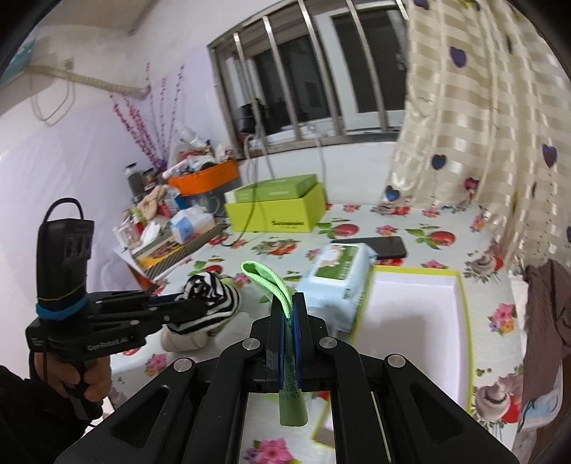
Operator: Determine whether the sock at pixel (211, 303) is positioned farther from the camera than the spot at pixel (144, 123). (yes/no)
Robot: no
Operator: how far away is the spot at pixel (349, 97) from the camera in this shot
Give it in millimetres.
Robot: 548 mm
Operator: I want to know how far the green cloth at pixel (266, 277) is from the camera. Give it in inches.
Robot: 4.9 in
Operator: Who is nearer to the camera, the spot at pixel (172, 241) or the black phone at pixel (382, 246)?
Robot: the black phone at pixel (382, 246)
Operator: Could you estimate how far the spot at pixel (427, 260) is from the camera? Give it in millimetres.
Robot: 362 mm
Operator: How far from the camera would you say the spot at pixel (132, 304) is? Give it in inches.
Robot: 6.7 in
